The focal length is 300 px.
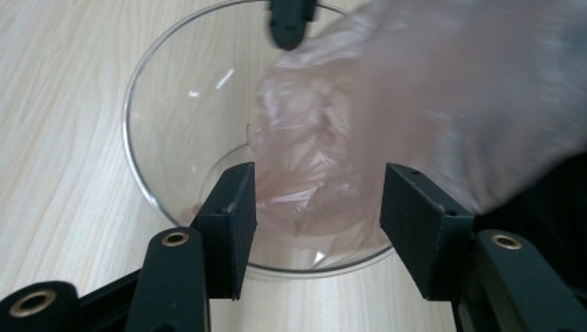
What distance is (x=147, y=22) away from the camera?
37.8cm

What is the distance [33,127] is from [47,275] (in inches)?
5.95

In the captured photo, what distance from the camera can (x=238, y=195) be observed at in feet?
0.262

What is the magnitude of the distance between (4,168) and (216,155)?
0.632 feet

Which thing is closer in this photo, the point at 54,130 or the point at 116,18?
the point at 54,130

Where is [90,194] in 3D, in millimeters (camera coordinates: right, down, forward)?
(-188, 26, 277)

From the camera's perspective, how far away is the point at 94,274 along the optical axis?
249mm

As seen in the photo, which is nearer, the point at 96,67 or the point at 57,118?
the point at 57,118

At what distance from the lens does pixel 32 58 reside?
0.333 meters

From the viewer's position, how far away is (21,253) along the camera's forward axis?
0.249 m

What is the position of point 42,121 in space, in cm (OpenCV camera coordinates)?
(-25.6, -4.6, 30.3)

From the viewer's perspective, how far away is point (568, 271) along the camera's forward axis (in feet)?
0.982

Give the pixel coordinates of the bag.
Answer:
[326,166]

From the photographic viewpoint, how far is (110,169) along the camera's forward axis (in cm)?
28.9

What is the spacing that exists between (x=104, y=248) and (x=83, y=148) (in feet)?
0.346

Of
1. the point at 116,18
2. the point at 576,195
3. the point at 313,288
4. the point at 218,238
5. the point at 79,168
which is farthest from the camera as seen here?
the point at 116,18

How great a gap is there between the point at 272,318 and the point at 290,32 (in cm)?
21.9

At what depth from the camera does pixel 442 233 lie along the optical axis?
0.231 ft
